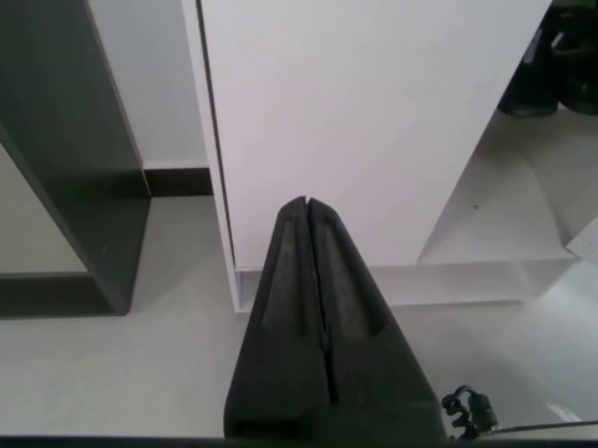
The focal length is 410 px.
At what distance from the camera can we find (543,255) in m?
0.431

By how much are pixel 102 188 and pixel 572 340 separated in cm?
56.8

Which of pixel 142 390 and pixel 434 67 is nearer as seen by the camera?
pixel 434 67

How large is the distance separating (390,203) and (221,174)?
0.456ft

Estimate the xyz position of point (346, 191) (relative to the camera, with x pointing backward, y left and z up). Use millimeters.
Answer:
(-323, -37, 26)

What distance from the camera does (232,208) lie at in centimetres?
33.2

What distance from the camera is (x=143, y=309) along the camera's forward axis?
48.8 centimetres

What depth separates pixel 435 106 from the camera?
0.874 feet

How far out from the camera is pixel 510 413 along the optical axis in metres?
0.450

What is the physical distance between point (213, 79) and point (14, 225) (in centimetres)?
23.0

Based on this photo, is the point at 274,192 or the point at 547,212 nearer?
the point at 274,192

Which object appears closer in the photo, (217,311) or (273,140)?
(273,140)

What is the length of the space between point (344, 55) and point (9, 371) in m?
0.484

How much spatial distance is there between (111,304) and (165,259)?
100mm

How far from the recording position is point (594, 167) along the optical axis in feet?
1.316

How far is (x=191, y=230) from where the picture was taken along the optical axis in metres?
0.556

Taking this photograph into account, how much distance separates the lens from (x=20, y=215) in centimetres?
32.2

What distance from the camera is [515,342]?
0.496 m

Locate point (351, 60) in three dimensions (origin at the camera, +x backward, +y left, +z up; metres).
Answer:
(-0.237, -0.030, 0.094)

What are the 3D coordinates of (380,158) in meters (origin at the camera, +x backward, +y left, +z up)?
(-0.299, -0.058, 0.047)

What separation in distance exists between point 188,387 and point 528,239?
1.306 feet
